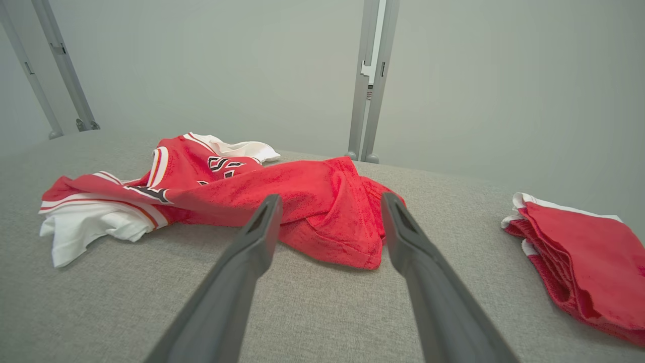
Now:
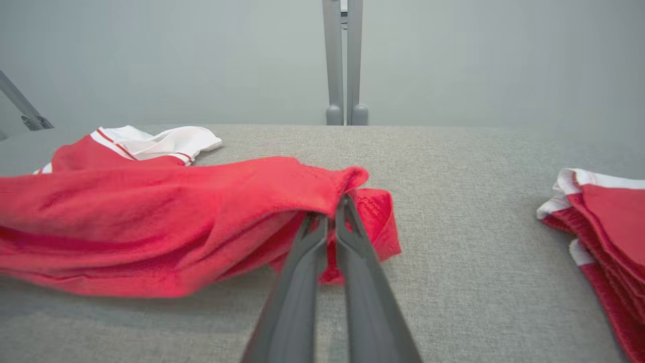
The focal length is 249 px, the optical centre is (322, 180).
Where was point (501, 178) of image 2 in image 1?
[479, 205]
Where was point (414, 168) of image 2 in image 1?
[419, 191]
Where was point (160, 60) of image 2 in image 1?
[218, 96]
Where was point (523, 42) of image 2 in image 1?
[504, 124]
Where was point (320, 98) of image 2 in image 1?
[339, 144]
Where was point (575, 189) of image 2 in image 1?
[523, 205]
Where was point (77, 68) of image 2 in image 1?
[146, 90]
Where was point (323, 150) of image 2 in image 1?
hidden
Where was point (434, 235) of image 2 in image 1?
[431, 228]
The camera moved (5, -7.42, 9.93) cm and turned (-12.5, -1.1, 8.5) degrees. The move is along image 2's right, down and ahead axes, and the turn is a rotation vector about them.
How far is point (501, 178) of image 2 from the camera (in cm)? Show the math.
In image 1: (479, 205)
Lens distortion: small
Corrected for the turn = (479, 205) rotated by (12.5, 1.1, -8.5) degrees = (486, 126)
Parallax in y = 126 - 178 = -52 px
Pixels from centre = 126 - 180 = -54 px
Depth = (focal length · move down - pixels from centre · move ahead) / parallax = (249 · (-7.42) - (-54) · 9.93) / (-52) = (-1847.58 - (-536.22)) / (-52) = -1311.36 / (-52) = 25.2 cm
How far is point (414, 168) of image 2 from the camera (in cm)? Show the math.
In image 1: (419, 191)
Lens distortion: small
Corrected for the turn = (419, 191) rotated by (12.5, 1.1, -8.5) degrees = (423, 121)
Parallax in y = 121 - 168 = -47 px
Pixels from centre = 121 - 180 = -59 px
Depth = (focal length · move down - pixels from centre · move ahead) / parallax = (249 · (-7.42) - (-59) · 9.93) / (-47) = (-1847.58 - (-585.87)) / (-47) = -1261.71 / (-47) = 26.8 cm
